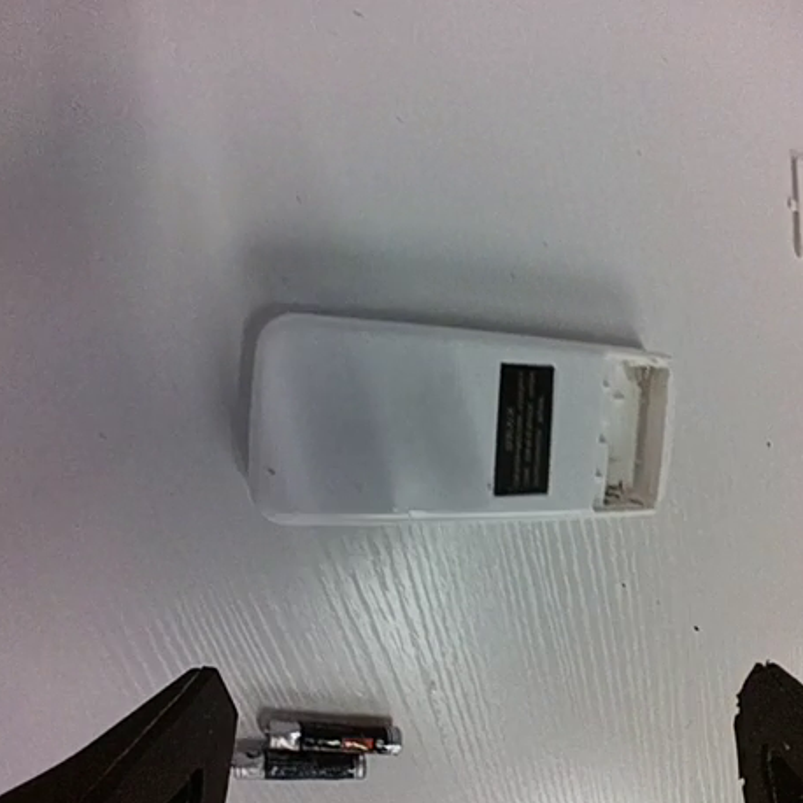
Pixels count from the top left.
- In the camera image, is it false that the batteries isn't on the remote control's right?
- No
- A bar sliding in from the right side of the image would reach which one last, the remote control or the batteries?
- The batteries
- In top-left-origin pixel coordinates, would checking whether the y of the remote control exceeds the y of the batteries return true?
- No
